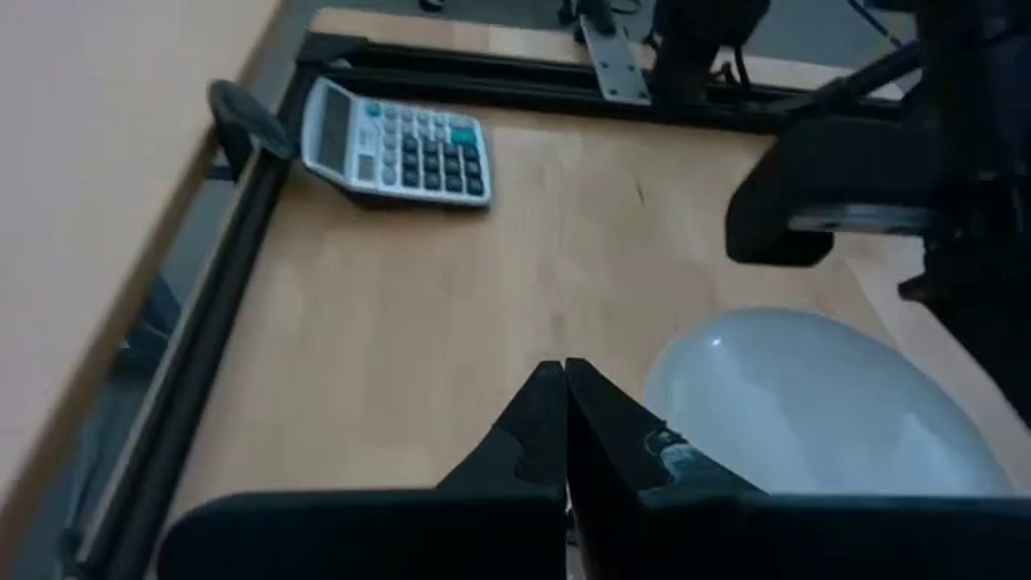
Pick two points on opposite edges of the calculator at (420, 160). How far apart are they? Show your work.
Real size ~ 14.3 cm
Edges: (302, 129), (489, 178)
Apparent size = sqrt((489 - 302)**2 + (178 - 129)**2) = 193 px
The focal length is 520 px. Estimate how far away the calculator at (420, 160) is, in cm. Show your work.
Depth = focal length * real size / apparent size = 520 * 14.3 / 193 = 38.5 cm
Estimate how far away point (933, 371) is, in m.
0.38
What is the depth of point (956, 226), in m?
0.15
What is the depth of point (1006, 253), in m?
0.14
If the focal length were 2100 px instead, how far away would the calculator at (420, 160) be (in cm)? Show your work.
Depth = focal length * real size / apparent size = 2100 * 14.3 / 193 = 155.6 cm
